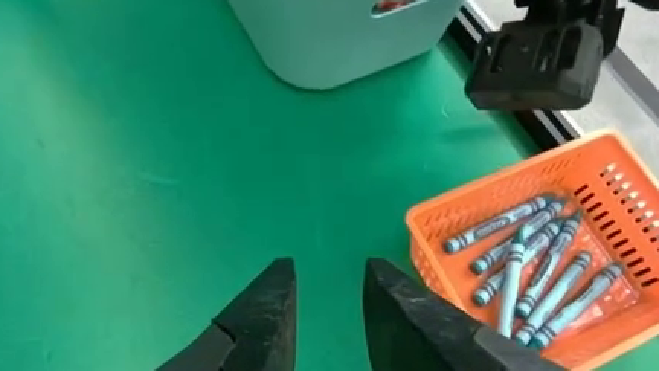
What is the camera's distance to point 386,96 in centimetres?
39.0

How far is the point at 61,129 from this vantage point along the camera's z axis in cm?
34.9

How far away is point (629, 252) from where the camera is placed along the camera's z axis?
333 millimetres

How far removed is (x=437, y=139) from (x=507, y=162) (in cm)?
5.3

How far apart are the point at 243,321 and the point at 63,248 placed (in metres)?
0.283

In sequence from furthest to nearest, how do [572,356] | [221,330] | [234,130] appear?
[234,130] → [572,356] → [221,330]

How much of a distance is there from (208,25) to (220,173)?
0.139 metres

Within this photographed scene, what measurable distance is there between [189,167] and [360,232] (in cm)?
12.7

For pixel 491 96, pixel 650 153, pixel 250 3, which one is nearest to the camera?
pixel 491 96

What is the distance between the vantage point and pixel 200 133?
0.359 m

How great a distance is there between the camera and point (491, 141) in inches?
15.01

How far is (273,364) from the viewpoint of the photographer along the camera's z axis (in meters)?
0.064

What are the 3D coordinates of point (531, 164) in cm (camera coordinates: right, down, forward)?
(12.0, -1.2, 30.7)

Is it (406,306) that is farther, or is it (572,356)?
(572,356)

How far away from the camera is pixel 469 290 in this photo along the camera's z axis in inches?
12.65

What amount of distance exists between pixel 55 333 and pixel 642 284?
0.368m

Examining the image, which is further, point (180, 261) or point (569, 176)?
point (569, 176)

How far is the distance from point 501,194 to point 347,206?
9.8 cm

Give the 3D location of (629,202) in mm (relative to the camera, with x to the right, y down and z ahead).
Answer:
(186, 11, 323)

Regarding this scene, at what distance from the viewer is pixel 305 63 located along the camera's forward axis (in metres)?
0.345

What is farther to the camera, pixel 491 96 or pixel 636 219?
pixel 636 219

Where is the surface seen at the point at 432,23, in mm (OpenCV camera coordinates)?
(73, -116, 368)

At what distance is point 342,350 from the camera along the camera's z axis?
11.77 inches
